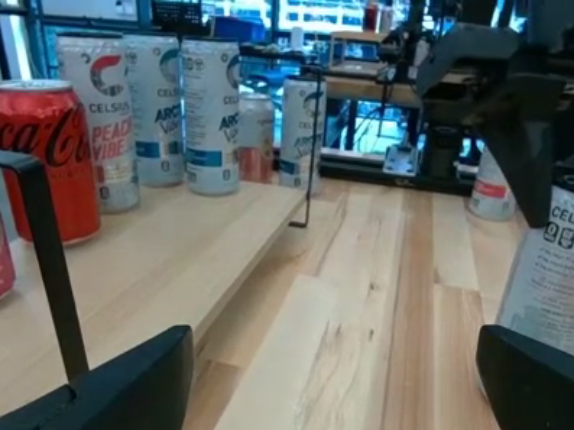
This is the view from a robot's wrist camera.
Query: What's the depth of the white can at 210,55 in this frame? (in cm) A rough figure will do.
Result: Around 43 cm.
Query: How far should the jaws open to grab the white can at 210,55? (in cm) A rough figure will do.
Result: Probably around 5 cm.
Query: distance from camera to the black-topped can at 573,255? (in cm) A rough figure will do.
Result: About 25 cm from the camera.
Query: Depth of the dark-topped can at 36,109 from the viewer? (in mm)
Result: It's 335 mm away.
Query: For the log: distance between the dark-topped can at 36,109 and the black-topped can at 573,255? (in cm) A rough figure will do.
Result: roughly 36 cm
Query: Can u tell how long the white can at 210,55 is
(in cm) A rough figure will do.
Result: 15 cm, roughly.
